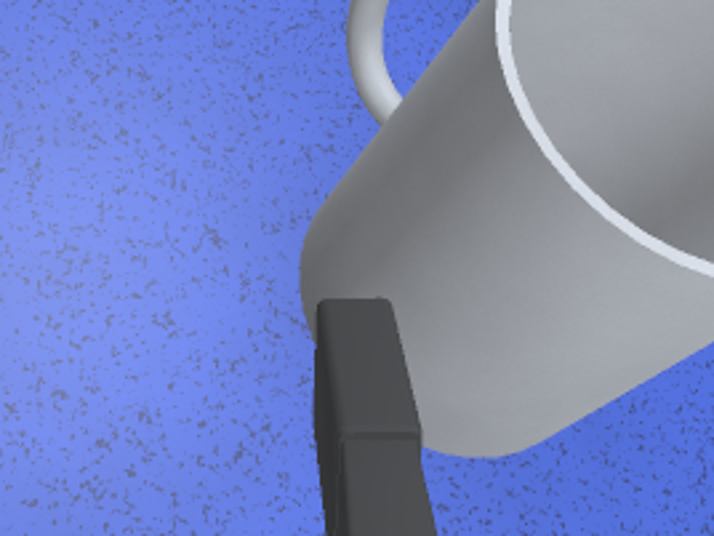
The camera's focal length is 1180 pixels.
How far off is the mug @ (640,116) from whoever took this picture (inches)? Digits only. 12.6
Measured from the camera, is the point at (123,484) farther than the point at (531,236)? Yes
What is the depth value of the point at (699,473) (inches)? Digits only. 13.8
